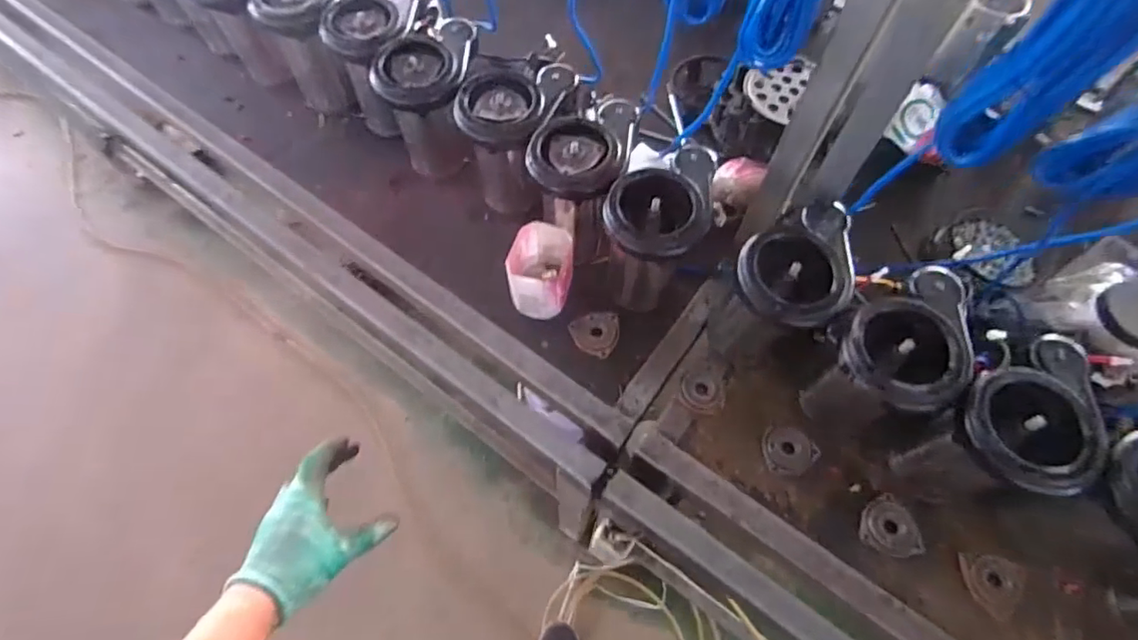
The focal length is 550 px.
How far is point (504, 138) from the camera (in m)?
0.732
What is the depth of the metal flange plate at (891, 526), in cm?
64.8
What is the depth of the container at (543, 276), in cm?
74.3
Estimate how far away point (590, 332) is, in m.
0.756
